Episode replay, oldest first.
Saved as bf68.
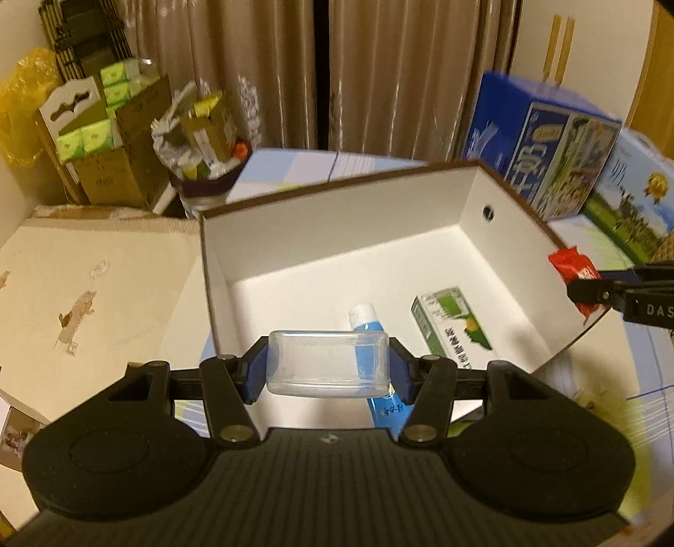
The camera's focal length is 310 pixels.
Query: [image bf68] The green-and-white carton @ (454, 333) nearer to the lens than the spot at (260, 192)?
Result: Yes.
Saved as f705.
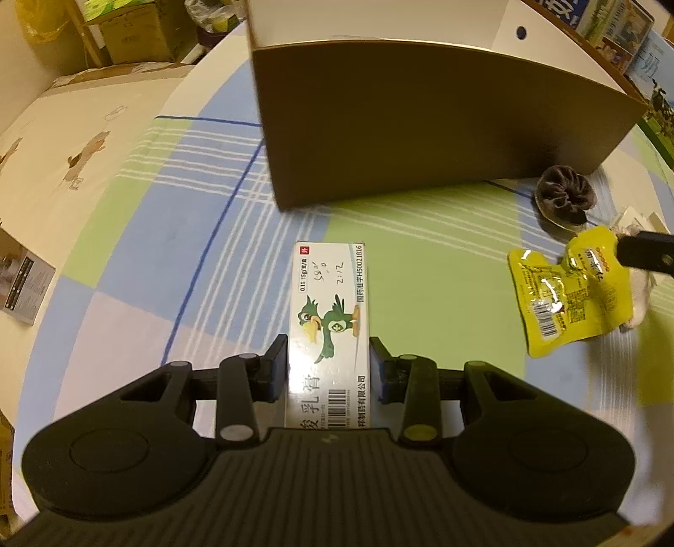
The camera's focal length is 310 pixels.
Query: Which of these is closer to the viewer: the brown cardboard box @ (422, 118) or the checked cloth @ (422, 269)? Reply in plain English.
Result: The brown cardboard box, it seems.
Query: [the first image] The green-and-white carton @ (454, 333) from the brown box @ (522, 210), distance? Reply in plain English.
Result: Around 14.5 centimeters, point to point.
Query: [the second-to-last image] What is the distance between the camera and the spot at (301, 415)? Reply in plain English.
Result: 26.0 centimeters.
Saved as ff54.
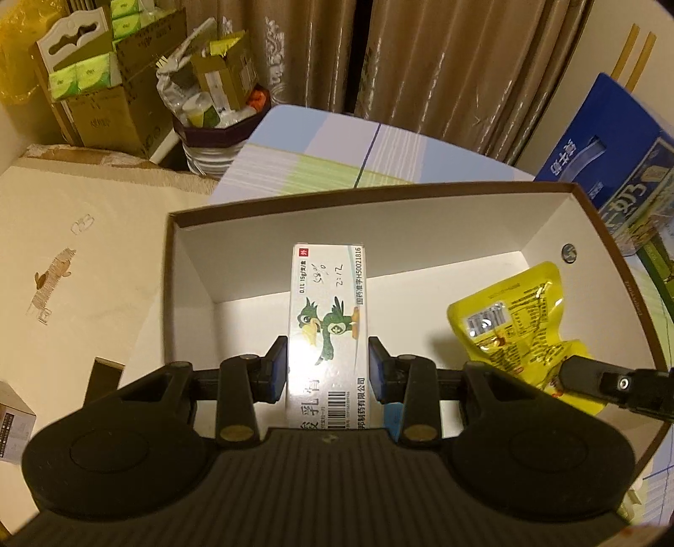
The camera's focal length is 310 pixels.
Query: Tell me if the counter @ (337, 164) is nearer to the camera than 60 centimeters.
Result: Yes.
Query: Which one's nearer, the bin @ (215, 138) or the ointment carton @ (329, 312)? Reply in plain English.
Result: Pretty sure it's the ointment carton.
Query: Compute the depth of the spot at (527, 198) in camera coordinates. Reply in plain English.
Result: 21.4 centimeters.
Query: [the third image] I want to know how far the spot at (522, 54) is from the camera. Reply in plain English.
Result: About 68.9 centimeters.
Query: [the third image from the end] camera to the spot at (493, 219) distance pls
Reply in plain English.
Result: Its depth is about 32.9 centimeters.
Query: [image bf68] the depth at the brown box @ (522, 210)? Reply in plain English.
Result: Roughly 28.1 centimeters from the viewpoint.
